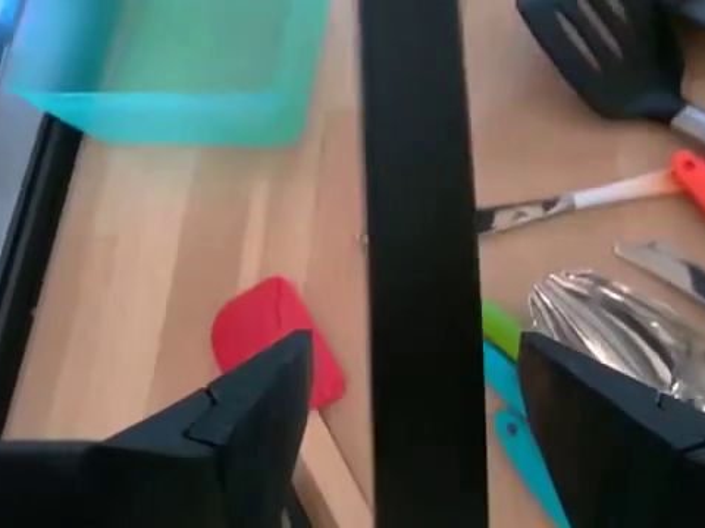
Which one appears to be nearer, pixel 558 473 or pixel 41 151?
pixel 558 473

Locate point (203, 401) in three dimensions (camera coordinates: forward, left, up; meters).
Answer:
(0.071, 0.022, -0.020)

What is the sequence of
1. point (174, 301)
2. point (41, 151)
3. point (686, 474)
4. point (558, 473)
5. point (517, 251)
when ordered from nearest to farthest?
point (686, 474) < point (558, 473) < point (517, 251) < point (174, 301) < point (41, 151)

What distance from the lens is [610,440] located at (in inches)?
2.75

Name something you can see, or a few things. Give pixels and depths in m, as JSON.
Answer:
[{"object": "black handle", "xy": [488, 220], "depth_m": 0.287}]

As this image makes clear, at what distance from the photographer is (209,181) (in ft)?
1.11

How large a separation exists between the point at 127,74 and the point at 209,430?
0.40 meters

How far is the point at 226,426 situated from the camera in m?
0.06

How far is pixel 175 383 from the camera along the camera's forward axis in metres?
0.30

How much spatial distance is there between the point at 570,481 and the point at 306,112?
30.1 centimetres

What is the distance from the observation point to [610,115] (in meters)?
0.29

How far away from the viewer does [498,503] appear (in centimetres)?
24.1

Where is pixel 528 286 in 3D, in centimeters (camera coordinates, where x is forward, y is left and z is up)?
(27.2, -10.2, -1.3)

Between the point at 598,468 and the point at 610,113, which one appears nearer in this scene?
the point at 598,468

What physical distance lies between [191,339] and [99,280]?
85mm

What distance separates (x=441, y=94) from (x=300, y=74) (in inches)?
8.80

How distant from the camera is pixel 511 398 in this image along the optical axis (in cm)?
25.3

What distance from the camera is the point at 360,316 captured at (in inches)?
11.30
